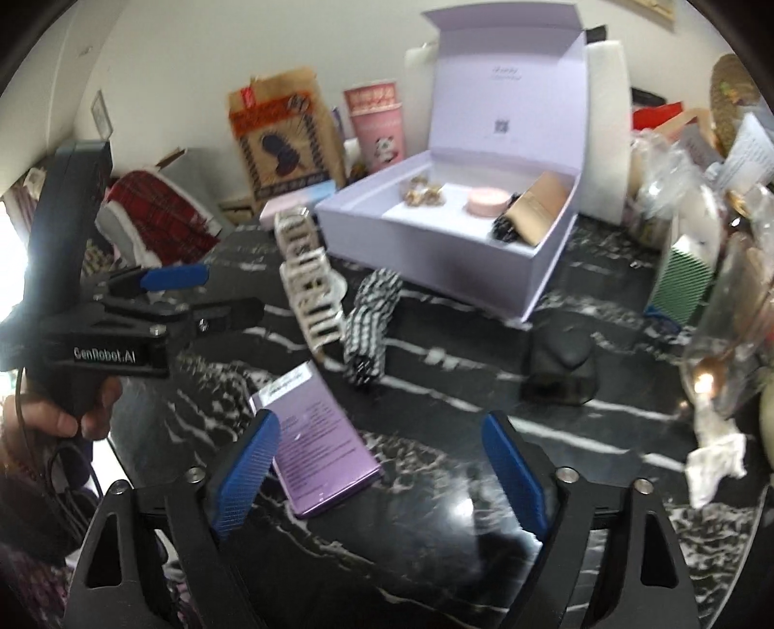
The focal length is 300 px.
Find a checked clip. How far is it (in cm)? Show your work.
Position in the image: (370, 319)
Edge pixels: (346, 321), (386, 330)
Apparent size = √((386 - 346)² + (330 - 321)²) = 41 px
Actual size ≈ 2.9 cm
Depth = focal length · actual size / apparent size = 300 · 2.9 / 41 = 21.2 cm
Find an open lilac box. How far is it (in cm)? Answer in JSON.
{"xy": [436, 246], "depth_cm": 21.7}
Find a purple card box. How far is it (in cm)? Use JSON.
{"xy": [314, 436], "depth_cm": 15.8}
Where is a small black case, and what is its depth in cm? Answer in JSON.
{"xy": [561, 358], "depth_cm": 14.1}
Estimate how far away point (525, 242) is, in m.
0.268
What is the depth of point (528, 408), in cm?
16.1
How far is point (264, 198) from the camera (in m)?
0.451
